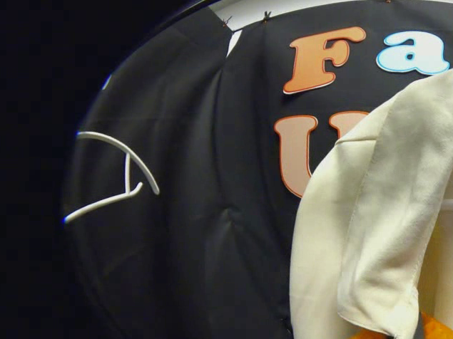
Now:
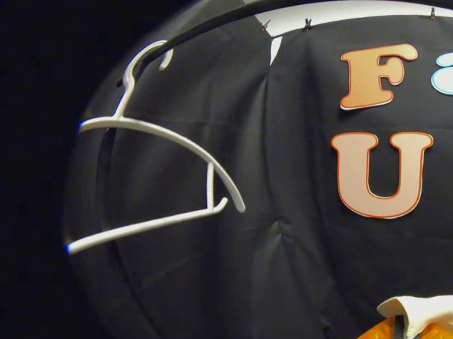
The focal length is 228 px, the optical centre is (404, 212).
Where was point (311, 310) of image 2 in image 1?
[266, 298]
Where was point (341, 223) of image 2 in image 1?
[288, 209]
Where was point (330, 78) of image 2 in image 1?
[278, 65]
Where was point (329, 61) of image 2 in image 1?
[279, 49]
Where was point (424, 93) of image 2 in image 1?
[368, 73]
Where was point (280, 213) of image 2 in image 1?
[229, 200]
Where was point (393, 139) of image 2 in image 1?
[332, 120]
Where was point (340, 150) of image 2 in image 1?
[282, 134]
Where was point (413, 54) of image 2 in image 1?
[361, 35]
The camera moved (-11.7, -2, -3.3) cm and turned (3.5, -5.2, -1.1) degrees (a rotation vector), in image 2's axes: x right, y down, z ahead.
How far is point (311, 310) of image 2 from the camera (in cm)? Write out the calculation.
In image 1: (266, 298)
Lens distortion: too large to triangulate
Estimated depth ≈ 79.9 cm
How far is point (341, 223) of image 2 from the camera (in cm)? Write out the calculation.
In image 1: (288, 209)
Lens distortion: too large to triangulate
Estimated depth ≈ 76.9 cm
